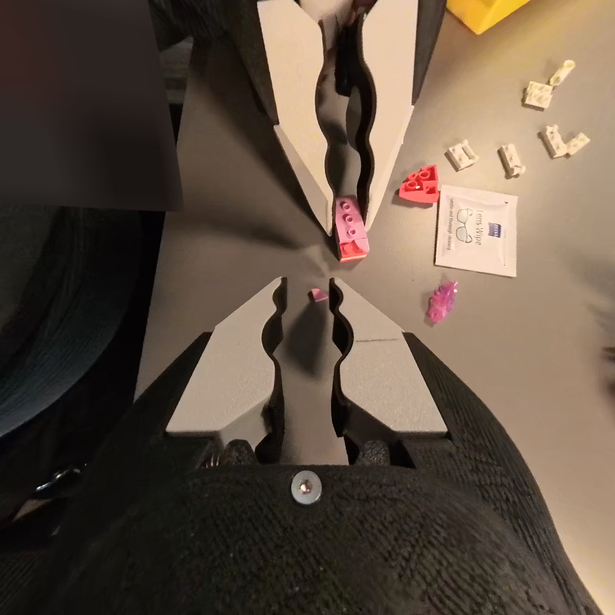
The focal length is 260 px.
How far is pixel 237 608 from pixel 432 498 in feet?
0.117

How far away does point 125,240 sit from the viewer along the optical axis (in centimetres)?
22.7

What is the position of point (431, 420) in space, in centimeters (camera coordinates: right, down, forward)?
(3.1, 2.8, 6.6)

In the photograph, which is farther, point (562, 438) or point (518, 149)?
point (518, 149)

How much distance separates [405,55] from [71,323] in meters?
0.259

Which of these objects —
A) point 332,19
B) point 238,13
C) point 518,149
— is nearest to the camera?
point 238,13

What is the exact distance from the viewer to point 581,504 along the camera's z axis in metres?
0.140

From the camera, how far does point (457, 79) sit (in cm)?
19.2

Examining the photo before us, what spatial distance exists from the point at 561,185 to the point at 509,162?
0.039 meters

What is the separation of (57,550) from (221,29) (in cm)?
27.5

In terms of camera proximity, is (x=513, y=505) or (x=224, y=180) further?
(x=224, y=180)

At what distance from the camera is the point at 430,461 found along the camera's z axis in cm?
5.8

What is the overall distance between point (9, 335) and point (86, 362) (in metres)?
0.064

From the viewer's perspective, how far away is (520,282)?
0.163 metres

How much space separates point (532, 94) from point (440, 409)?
0.806ft

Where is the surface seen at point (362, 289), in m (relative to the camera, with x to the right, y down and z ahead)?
(0.034, -0.011, 0.161)

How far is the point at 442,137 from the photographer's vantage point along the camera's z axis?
0.597ft

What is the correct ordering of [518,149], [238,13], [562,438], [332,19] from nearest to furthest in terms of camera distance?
[238,13]
[332,19]
[562,438]
[518,149]

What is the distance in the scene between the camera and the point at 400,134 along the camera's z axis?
0.435 feet

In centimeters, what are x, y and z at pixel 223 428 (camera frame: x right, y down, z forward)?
(-2.0, 2.9, 6.5)

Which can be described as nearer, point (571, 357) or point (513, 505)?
point (513, 505)

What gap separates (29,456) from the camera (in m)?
0.211

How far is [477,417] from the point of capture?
0.067 meters
